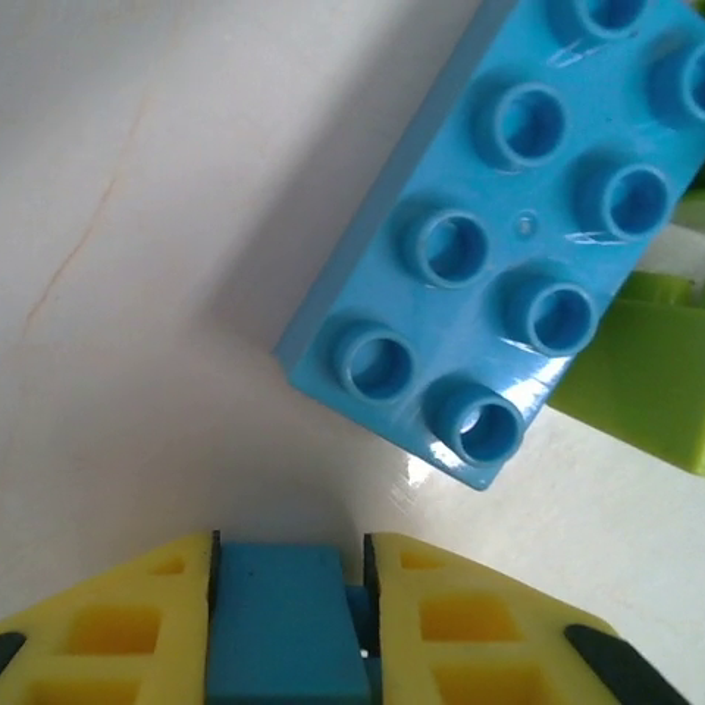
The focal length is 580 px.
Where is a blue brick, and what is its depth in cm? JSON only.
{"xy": [276, 632], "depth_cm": 6.5}
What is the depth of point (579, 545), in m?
0.102
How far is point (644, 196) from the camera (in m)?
0.070
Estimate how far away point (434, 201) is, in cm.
6.9
